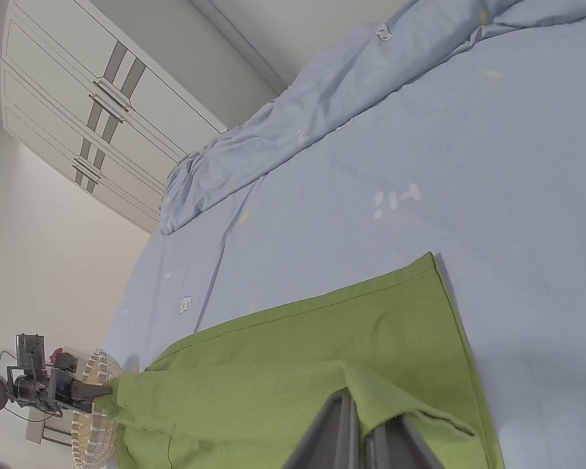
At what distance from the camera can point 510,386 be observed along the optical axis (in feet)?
0.306

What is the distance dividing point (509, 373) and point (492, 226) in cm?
10.2

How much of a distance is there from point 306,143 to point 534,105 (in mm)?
360

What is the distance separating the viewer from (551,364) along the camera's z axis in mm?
82

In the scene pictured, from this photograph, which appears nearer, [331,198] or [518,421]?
[518,421]

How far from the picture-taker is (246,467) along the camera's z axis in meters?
0.167

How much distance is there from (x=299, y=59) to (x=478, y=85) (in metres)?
1.324

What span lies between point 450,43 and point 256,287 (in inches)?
18.68

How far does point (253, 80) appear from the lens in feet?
4.507

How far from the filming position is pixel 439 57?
338mm

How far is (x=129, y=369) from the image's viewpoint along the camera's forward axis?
0.537 meters

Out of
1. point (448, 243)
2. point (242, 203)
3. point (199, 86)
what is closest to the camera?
point (448, 243)

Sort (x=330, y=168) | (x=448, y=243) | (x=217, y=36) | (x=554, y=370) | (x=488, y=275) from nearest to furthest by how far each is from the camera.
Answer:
(x=554, y=370) < (x=488, y=275) < (x=448, y=243) < (x=330, y=168) < (x=217, y=36)

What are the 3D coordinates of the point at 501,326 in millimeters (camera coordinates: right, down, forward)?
(118, 52, 114)

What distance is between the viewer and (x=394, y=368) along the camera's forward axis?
0.147m

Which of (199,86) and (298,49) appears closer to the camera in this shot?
(199,86)

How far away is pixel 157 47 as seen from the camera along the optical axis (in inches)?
38.82

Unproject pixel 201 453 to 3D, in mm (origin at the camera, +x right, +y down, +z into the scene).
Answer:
(-100, 204, 204)

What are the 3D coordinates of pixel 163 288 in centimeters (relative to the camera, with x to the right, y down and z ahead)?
(-32.2, 12.5, 62.8)

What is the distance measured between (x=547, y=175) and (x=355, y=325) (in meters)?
0.189

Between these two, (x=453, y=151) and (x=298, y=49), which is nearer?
(x=453, y=151)

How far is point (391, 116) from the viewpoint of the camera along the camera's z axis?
0.340 meters

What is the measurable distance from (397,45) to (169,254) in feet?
2.477
